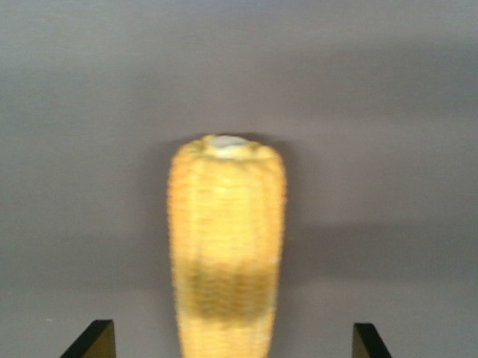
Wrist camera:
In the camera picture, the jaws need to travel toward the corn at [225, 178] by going up.
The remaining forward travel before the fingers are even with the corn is 5 millimetres.
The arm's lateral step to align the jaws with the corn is 5 millimetres to the left.
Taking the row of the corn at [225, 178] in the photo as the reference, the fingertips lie below it.
